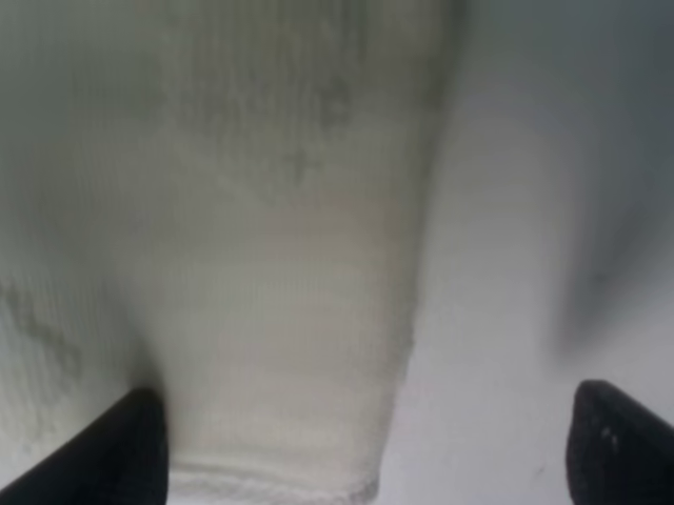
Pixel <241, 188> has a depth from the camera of 4 inches.
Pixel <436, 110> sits 4 inches from the camera.
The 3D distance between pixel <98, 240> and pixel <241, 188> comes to 1 inch.
